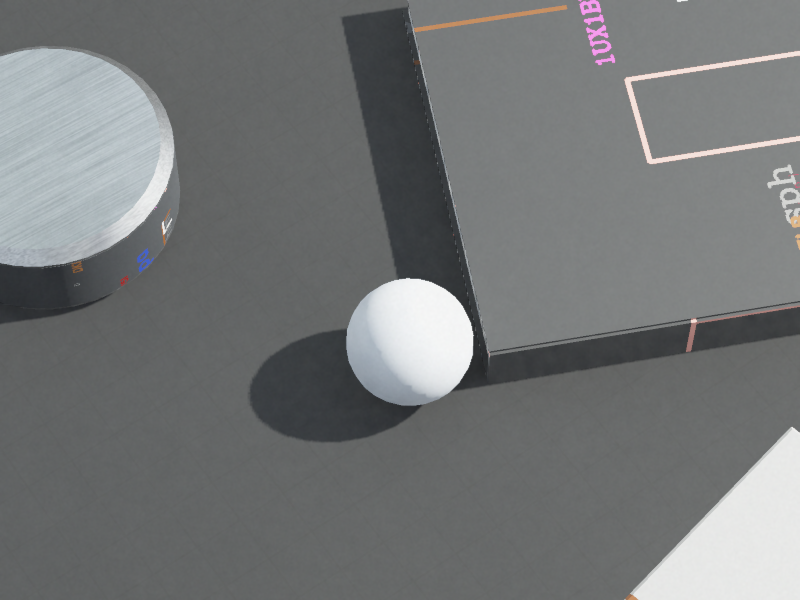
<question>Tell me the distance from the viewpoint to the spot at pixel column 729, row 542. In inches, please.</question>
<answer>22.5</answer>
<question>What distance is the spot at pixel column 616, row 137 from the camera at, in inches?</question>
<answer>33.8</answer>
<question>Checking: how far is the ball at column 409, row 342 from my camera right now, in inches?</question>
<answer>31.5</answer>
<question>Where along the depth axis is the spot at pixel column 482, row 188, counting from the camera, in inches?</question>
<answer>33.4</answer>
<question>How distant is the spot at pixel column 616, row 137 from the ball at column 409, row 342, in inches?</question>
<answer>4.4</answer>
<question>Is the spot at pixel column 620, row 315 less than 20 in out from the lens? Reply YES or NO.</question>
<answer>NO</answer>
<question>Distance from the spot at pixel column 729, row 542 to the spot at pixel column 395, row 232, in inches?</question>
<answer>12.3</answer>
